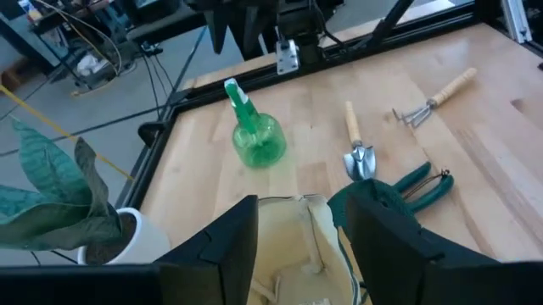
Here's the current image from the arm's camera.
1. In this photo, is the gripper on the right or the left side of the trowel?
Left.
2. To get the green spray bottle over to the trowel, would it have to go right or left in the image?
Right.
